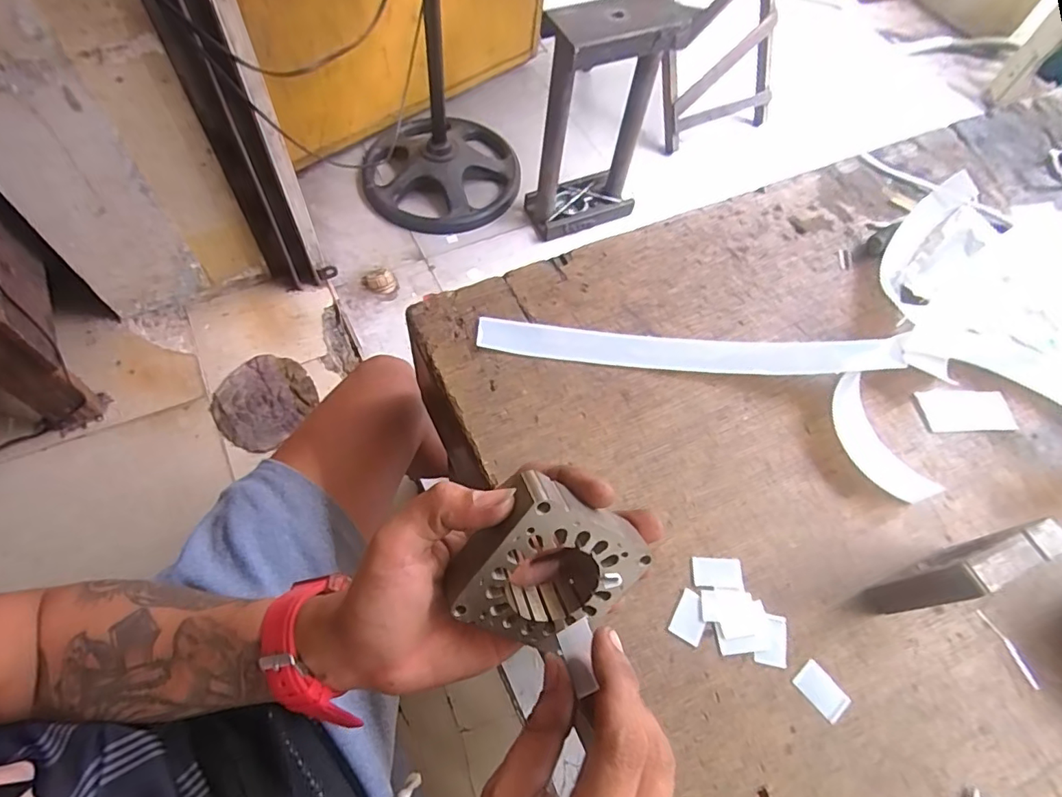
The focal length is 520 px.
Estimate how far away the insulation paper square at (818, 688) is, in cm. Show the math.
Endpoints: (800, 669), (844, 716)
Physical size ≈ 3.9 cm
Size in the image = √((844 - 800)² + (716 - 669)²) = 64 px
Distance = focal length × physical size / size in the image = 520 × 3.9 / 64 = 31.7 cm
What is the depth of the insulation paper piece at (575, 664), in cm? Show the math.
Endpoints: (573, 623), (582, 701)
Physical size ≈ 3.6 cm
Size in the image = √((582 - 573)² + (701 - 623)²) = 79 px
Distance = focal length × physical size / size in the image = 520 × 3.6 / 79 = 23.7 cm
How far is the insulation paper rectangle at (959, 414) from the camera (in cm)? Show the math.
Endpoints: (918, 410), (1011, 411)
Physical size ≈ 7.1 cm
Size in the image = √((1011 - 918)² + (411 - 410)²) = 93 px
Distance = focal length × physical size / size in the image = 520 × 7.1 / 93 = 39.7 cm
